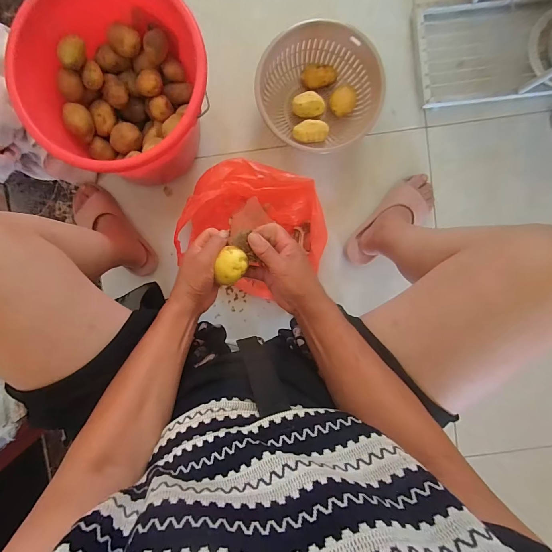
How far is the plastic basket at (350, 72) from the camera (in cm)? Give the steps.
Endpoints: (319, 18), (320, 152)
Physical span ≈ 28.8 cm
Apparent span = √((320 - 319)² + (152 - 18)²) = 134 px
Focal length ≈ 310 px
Depth = focal length · physical span / apparent span = 310 · 28.8 / 134 = 66.6 cm
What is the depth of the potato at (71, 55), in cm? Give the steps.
Endpoints: (72, 34), (72, 69)
Physical span ≈ 5.8 cm
Apparent span = 69 - 34 = 35 px
Depth = focal length · physical span / apparent span = 310 · 5.8 / 35 = 51.4 cm
